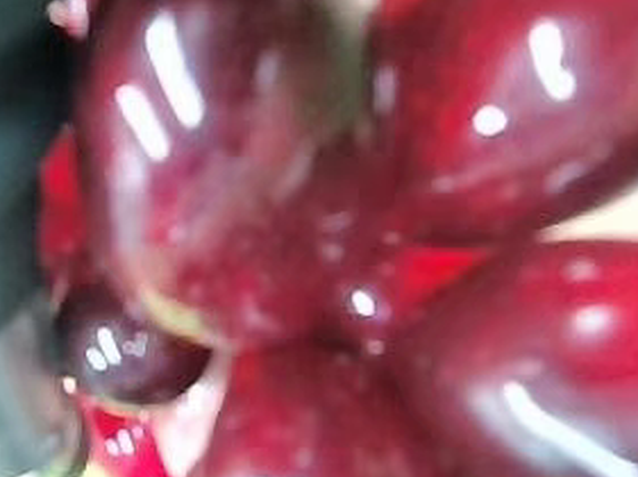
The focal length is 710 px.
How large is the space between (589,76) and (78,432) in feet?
0.217

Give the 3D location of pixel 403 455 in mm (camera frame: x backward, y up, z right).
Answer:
(-62, -18, 7)

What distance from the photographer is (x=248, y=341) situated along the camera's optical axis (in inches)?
2.75

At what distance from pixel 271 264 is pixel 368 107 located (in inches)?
0.60

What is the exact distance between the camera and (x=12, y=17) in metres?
0.049

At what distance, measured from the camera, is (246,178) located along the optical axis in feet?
0.192

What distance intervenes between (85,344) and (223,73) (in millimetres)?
38

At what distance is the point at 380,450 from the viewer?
0.062 metres

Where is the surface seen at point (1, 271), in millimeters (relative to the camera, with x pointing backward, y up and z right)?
(-61, -3, -29)

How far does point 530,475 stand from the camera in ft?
0.194

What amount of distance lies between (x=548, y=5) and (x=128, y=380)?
0.054 metres

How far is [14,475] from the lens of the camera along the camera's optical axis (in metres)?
0.079

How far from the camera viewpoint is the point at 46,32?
5.7 centimetres

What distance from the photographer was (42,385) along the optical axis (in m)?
0.075

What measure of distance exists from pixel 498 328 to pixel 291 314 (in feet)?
0.057

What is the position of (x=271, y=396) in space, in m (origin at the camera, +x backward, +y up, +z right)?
(-0.065, -0.014, -0.004)

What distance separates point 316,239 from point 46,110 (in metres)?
0.026

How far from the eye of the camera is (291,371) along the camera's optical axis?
0.066 meters
